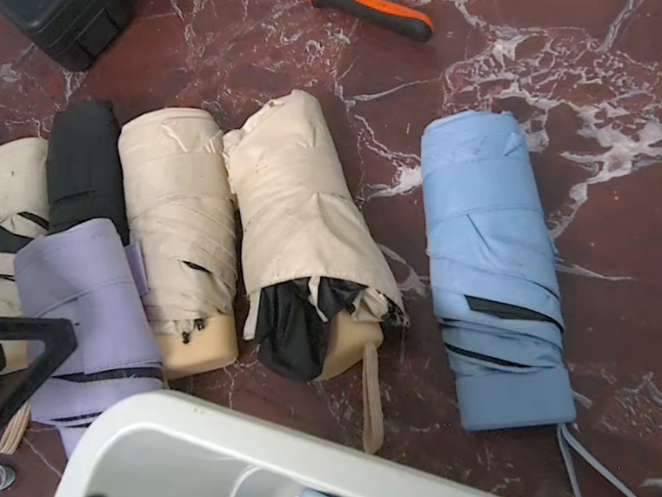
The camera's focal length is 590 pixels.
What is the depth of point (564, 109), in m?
0.362
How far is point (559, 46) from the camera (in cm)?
38.0
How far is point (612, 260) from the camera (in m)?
0.318
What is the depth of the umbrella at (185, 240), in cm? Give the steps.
True span ≈ 16.4 cm
Edges: (163, 109), (207, 370)
Apparent span = √((207 - 163)² + (370 - 109)²) = 265 px
Depth = focal length × true span / apparent span = 590 × 16.4 / 265 = 36.5 cm
